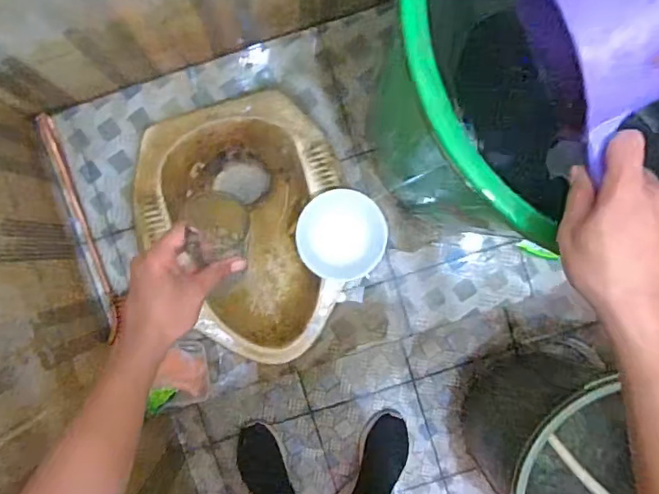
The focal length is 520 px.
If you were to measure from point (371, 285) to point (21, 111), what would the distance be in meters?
0.705

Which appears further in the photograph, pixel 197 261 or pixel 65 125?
pixel 65 125

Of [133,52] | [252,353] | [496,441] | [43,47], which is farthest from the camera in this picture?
[496,441]

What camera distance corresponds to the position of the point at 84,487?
0.357 meters

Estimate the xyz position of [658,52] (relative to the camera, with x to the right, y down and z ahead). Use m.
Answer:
(0.219, -0.128, 0.378)

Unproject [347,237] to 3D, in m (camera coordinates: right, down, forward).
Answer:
(0.031, -0.013, 0.925)

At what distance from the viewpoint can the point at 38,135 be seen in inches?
37.47

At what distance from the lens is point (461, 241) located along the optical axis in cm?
103.1

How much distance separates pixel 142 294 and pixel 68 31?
47.8 centimetres

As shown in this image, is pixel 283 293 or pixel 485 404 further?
pixel 485 404

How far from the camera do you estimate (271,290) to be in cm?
103.0

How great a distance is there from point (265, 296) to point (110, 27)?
0.531m

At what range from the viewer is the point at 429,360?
1.201 meters

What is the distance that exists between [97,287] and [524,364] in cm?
94.2

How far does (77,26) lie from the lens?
0.733 meters

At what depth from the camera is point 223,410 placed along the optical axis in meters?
1.166

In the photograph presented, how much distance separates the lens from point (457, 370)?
3.953ft

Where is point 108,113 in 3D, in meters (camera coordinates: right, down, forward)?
(-0.427, -0.255, 0.992)

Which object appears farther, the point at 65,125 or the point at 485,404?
the point at 485,404

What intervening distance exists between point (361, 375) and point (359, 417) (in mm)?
100

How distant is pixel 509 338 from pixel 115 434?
100.2cm

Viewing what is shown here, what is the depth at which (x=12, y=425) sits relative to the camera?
0.589 meters

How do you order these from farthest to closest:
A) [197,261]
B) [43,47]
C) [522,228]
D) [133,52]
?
[133,52], [43,47], [197,261], [522,228]
